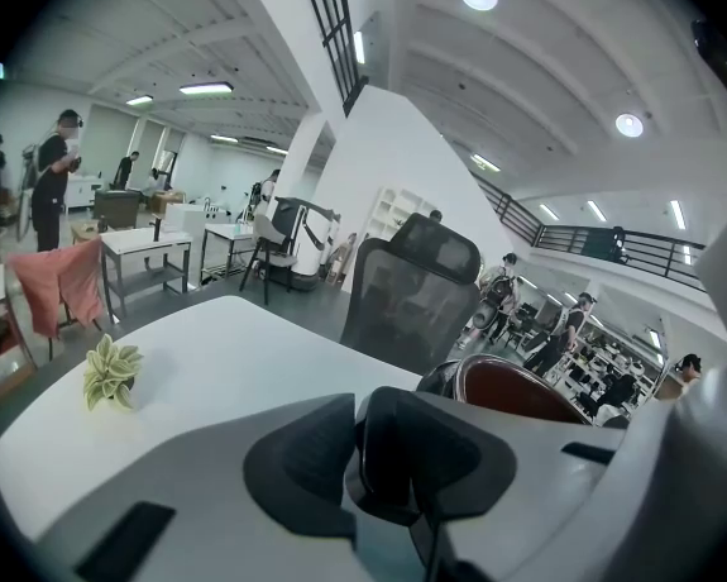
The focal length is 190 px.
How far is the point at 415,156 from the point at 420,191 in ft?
2.20

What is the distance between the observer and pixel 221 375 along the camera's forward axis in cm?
25.7

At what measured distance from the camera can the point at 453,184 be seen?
3.05 m

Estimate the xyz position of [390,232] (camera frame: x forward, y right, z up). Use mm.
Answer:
(3298, 464, 1047)

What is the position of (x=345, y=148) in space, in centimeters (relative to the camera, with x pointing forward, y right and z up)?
(306.1, -34.7, 260.6)

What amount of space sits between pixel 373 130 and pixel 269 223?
2.66 metres

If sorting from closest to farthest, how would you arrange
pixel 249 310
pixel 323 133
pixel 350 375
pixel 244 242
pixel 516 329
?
pixel 350 375 < pixel 249 310 < pixel 244 242 < pixel 323 133 < pixel 516 329

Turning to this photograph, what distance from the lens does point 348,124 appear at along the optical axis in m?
2.94

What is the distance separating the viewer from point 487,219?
10.431 ft

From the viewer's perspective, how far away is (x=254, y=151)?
4.55 m

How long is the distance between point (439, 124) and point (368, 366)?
751.9 cm

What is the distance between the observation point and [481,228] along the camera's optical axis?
10.585 ft

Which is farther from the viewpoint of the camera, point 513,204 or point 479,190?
point 513,204

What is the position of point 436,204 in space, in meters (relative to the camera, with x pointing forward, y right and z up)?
(3.156, 1.307, 1.575)

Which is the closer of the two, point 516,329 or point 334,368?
point 334,368

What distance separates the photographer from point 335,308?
2.50m

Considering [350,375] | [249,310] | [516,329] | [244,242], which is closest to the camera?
[350,375]

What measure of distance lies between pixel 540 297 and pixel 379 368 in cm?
649.4

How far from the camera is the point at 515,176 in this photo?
481.3cm

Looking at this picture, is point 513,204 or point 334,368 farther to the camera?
point 513,204

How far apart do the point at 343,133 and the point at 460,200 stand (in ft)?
8.24

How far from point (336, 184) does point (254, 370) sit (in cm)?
360.8

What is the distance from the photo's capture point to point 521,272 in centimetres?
470.9
